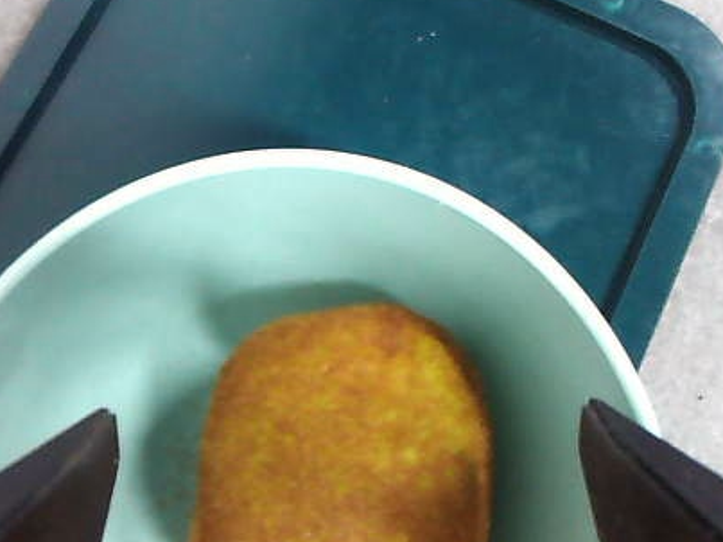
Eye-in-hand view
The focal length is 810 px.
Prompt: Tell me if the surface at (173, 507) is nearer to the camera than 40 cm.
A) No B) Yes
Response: B

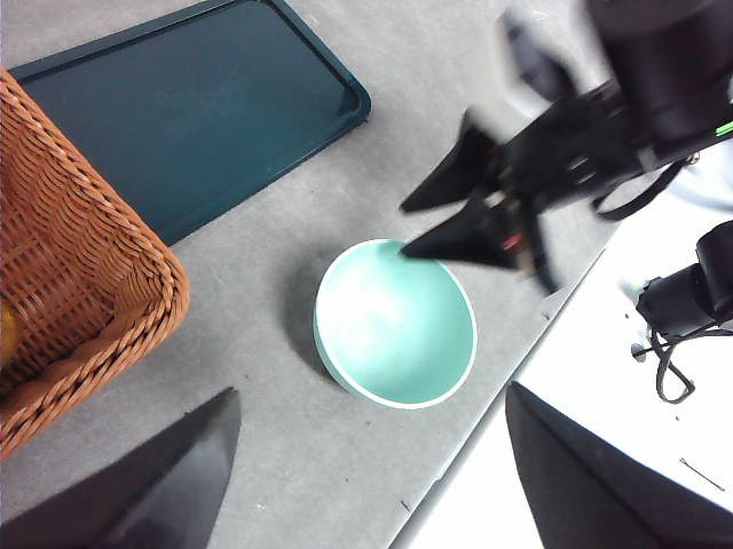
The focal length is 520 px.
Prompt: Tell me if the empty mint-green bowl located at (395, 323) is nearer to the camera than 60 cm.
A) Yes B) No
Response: A

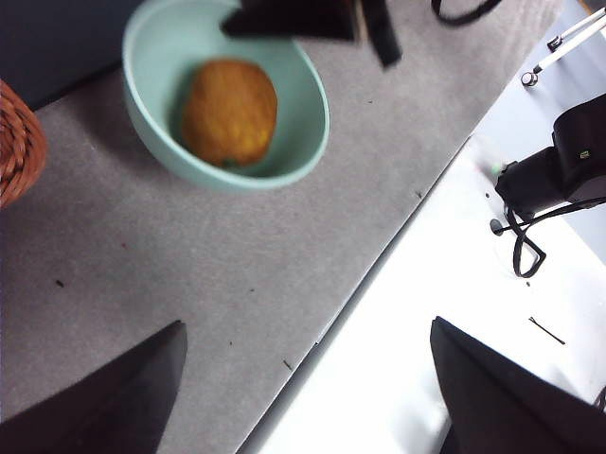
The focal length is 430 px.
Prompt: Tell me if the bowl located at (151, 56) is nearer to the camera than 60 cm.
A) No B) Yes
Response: B

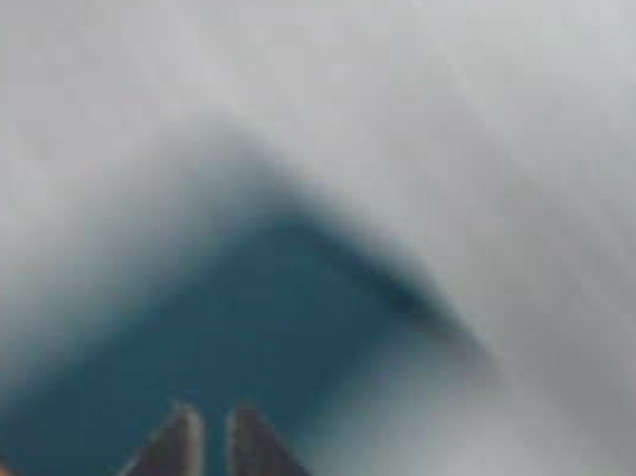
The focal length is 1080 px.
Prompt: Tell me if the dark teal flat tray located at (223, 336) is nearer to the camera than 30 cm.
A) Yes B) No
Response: B

